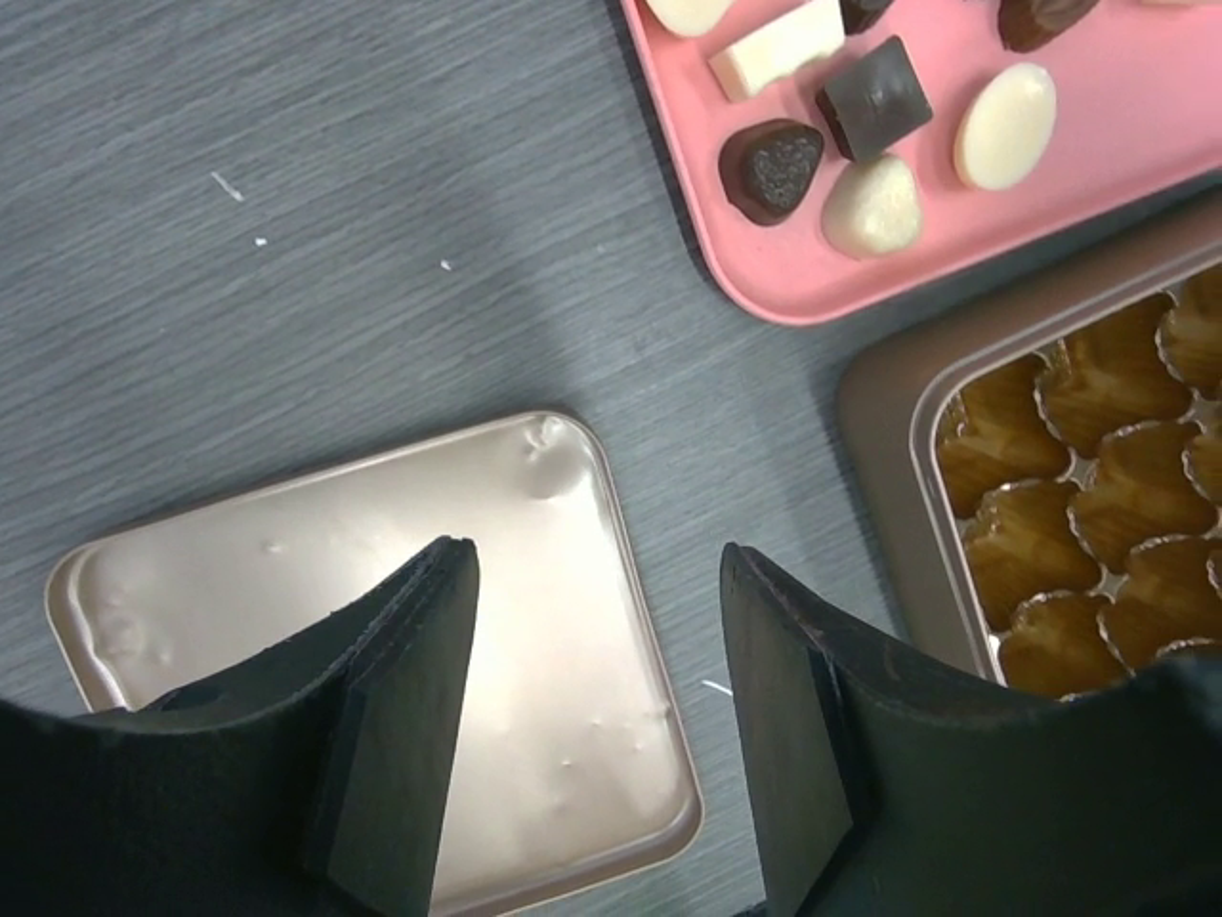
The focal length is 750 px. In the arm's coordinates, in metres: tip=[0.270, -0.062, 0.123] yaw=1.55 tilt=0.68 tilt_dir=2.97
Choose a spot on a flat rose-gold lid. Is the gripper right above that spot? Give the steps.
Flat rose-gold lid: pixel (539, 660)
Going straight down, the gripper lands at: (561, 450)
Gap right in the image ≈ -0.008 m
Gap up in the image ≈ -0.078 m
Image right, in the arm's axes = (cos(yaw), sin(yaw)) = (cos(1.55), sin(1.55)) = (0.021, 1.000)
Image up, in the arm's axes = (-sin(yaw), cos(yaw)) = (-1.000, 0.021)
Move = gap right × image right + gap up × image up = -0.008 × (0.021, 1.000) + (-0.078) × (-1.000, 0.021) = (0.078, -0.010) m
Target = tip + move = (0.270, -0.062) + (0.078, -0.010) = (0.348, -0.072) m
Length of the move = √(0.078² + (-0.010)²) = 0.079 m
Lined up (within 0.02 m)? 0.079 ≥ 0.02, so no
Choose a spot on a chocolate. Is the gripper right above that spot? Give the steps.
Chocolate: pixel (875, 96)
Going straight down, the gripper lands at: (561, 450)
Gap right in the image ≈ 0.094 m
Gap up in the image ≈ 0.110 m
Image right, in the arm's axes = (cos(yaw), sin(yaw)) = (cos(1.55), sin(1.55)) = (0.021, 1.000)
Image up, in the arm's axes = (-sin(yaw), cos(yaw)) = (-1.000, 0.021)
Move = gap right × image right + gap up × image up = 0.094 × (0.021, 1.000) + 0.110 × (-1.000, 0.021) = (-0.108, 0.096) m
Target = tip + move = (0.270, -0.062) + (-0.108, 0.096) = (0.162, 0.034) m
Length of the move = √((-0.108)² + 0.096²) = 0.144 m
Lined up (within 0.02 m)? 0.144 ≥ 0.02, so no
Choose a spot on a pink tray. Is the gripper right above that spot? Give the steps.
Pink tray: pixel (1127, 144)
Going straight down, the gripper lands at: (561, 450)
Gap right in the image ≈ 0.194 m
Gap up in the image ≈ 0.103 m
Image right, in the arm's axes = (cos(yaw), sin(yaw)) = (cos(1.55), sin(1.55)) = (0.021, 1.000)
Image up, in the arm's axes = (-sin(yaw), cos(yaw)) = (-1.000, 0.021)
Move = gap right × image right + gap up × image up = 0.194 × (0.021, 1.000) + 0.103 × (-1.000, 0.021) = (-0.099, 0.196) m
Target = tip + move = (0.270, -0.062) + (-0.099, 0.196) = (0.171, 0.134) m
Length of the move = √((-0.099)² + 0.196²) = 0.220 m
Lined up (within 0.02 m)? 0.220 ≥ 0.02, so no
